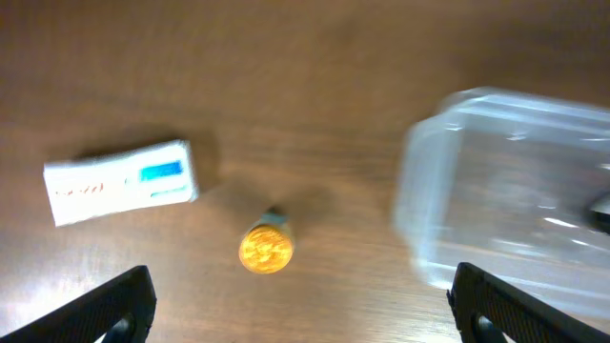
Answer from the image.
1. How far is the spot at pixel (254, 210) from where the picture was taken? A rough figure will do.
Around 0.30 m.
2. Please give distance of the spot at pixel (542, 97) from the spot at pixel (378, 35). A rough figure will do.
Somewhere around 0.17 m.
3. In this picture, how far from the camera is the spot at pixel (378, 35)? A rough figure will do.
0.29 m.
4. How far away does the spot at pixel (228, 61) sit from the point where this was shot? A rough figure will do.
Around 0.29 m.
